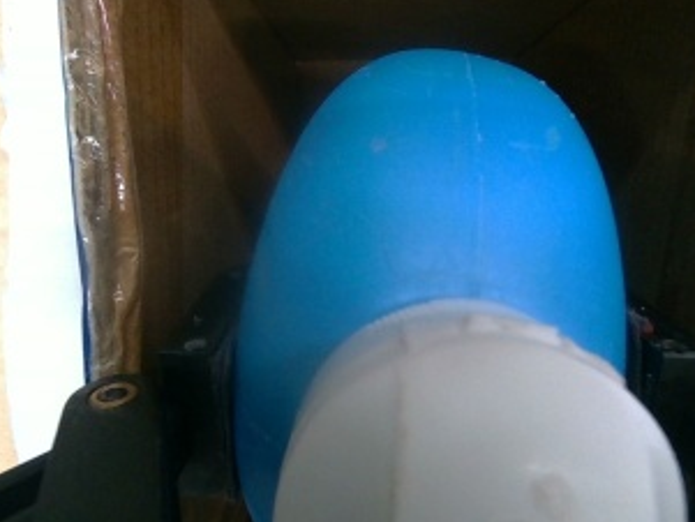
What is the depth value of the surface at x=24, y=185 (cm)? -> About 24.0 centimeters
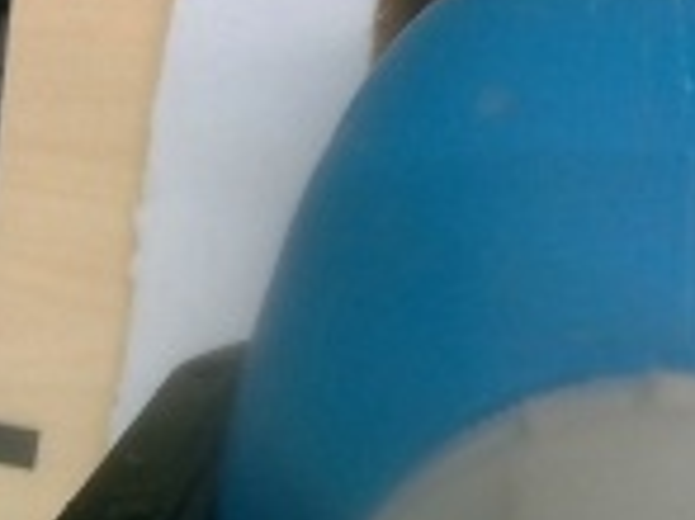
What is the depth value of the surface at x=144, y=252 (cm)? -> About 53.7 centimeters
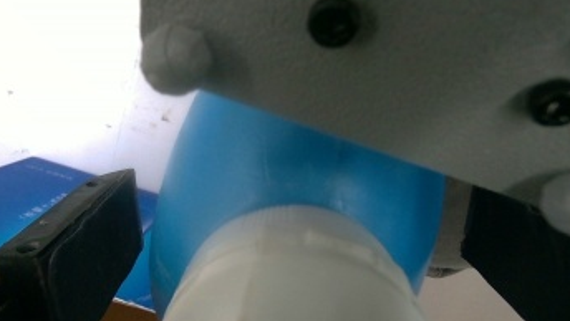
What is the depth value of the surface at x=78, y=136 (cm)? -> About 35.1 centimeters
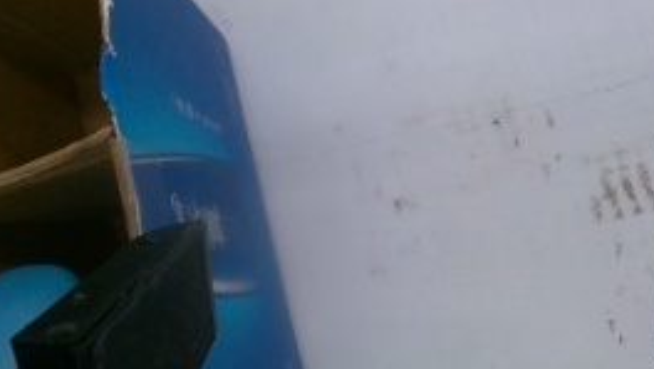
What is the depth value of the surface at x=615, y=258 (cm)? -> About 29.8 centimeters
